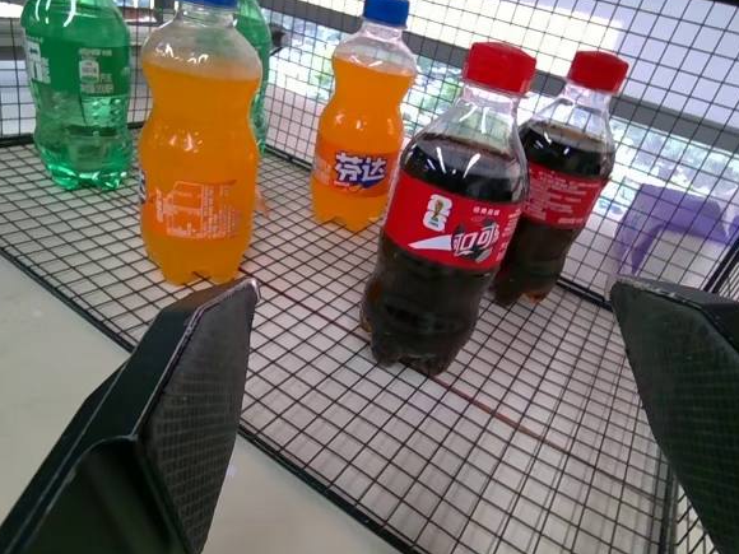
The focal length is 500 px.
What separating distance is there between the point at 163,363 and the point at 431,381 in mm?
216

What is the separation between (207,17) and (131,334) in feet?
0.52

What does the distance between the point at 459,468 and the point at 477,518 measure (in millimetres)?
24

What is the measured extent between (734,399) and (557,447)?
0.637 feet

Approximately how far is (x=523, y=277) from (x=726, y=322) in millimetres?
286

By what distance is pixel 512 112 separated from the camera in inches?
9.16

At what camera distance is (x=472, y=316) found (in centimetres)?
27.3

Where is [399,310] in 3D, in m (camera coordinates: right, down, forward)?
(0.015, 0.017, 0.256)

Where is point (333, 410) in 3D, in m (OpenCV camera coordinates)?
(-0.017, 0.063, 0.235)

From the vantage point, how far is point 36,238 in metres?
0.29

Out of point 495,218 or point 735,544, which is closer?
point 735,544

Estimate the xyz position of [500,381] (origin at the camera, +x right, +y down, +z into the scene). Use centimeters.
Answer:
(7.3, 5.8, 28.2)

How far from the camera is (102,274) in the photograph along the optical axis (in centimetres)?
27.6

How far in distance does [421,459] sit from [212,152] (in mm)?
182

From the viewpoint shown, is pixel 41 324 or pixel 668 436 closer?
pixel 668 436

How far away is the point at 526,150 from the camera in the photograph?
0.31 meters

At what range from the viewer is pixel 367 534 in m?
0.19

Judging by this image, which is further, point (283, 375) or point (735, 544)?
point (283, 375)

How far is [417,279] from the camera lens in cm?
24.9

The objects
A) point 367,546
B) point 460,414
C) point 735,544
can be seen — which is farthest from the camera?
point 460,414

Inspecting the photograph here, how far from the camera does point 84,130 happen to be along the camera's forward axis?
1.111 feet

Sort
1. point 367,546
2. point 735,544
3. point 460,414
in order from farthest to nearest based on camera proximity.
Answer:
1. point 460,414
2. point 367,546
3. point 735,544

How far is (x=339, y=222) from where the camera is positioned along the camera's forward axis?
1.301 feet
